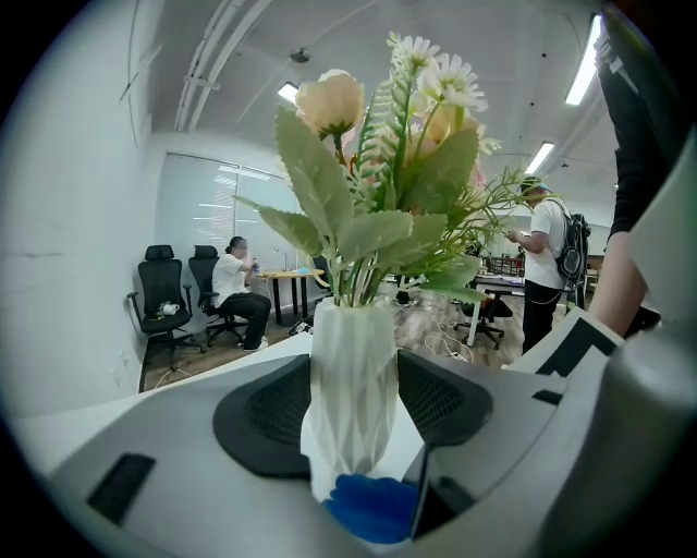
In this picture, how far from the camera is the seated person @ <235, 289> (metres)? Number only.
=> 1.686
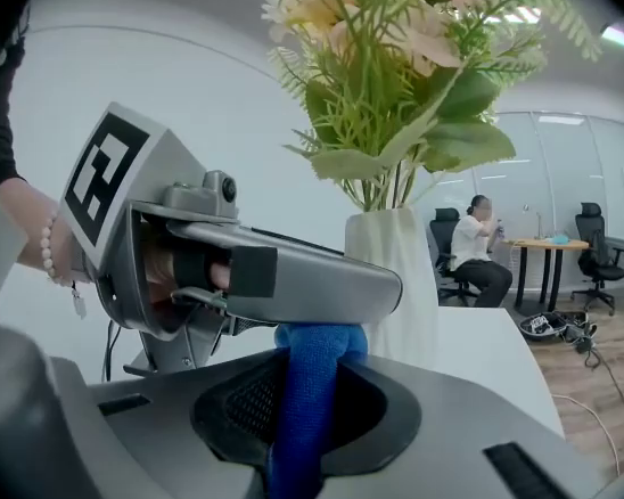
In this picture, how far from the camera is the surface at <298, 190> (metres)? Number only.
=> 1.183
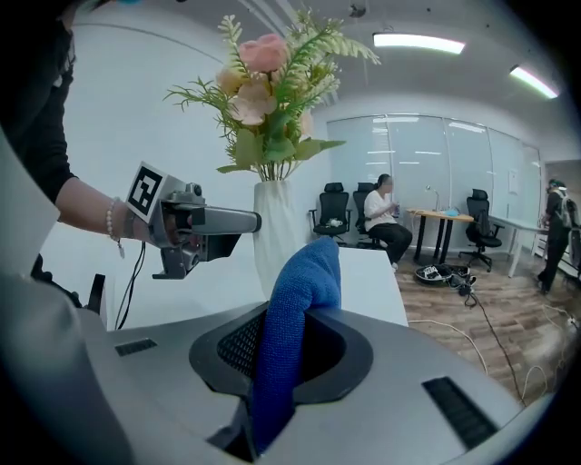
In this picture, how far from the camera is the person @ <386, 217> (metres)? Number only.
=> 1.709
